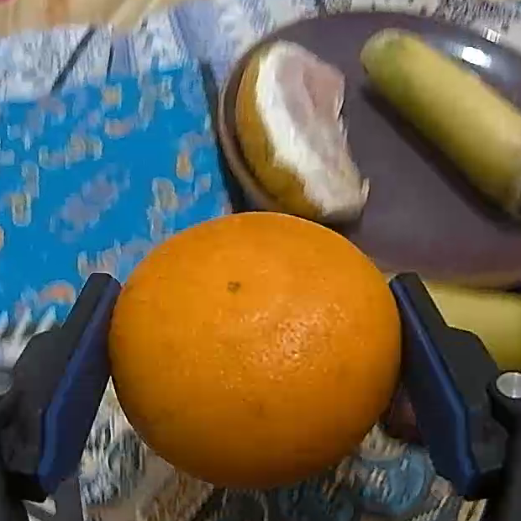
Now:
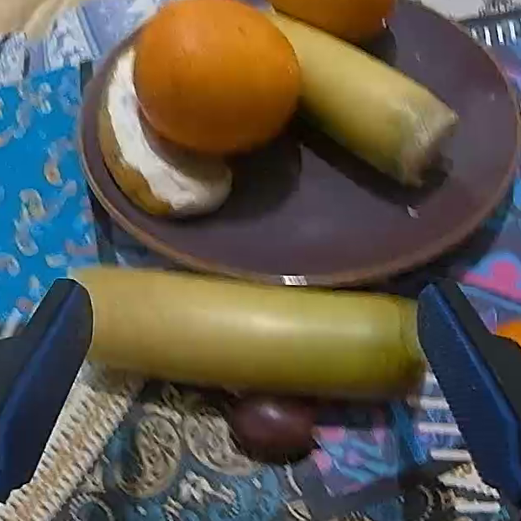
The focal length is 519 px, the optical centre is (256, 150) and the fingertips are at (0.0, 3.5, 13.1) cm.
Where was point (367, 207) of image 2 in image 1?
[478, 225]
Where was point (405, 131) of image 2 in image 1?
out of view
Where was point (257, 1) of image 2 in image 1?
[370, 29]
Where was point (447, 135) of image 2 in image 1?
out of view
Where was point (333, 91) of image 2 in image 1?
[459, 122]
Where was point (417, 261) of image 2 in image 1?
out of view
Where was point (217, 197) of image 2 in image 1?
[359, 205]
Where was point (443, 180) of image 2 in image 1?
out of view
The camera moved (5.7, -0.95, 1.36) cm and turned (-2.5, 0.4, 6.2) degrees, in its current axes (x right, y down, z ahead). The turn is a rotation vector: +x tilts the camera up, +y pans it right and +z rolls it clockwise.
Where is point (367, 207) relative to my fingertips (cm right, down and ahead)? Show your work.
Same point in image 1: (478, 225)
Lens distortion: too large to triangulate
Depth ≈ 19.3 cm
Right of the camera = (x − centre x) × depth / focal length = (367 − 256) × 19.3 / 519 = 4.1 cm
Down from the camera = (y − centre y) × depth / focal length = (207 − 150) × 19.3 / 519 = 2.1 cm
From the fingertips = (right, down, depth) − fingertips = (4.1, 2.1, 19.3) − (0.0, 3.5, 13.1) = (4.1, -1.4, 6.2) cm
Would closing now pinch that exact spot? no
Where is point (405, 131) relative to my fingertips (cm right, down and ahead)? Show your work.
Same point in image 1: out of view, so can't triangulate
Depth ≈ 17.8 cm
Right of the camera ≈ 5.3 cm
Down from the camera ≈ -0.7 cm
From the fingertips = (right, down, depth) − fingertips = (5.3, -0.7, 17.8) − (0.0, 3.5, 13.1) = (5.3, -4.2, 4.7) cm
Would closing now pinch that exact spot? no
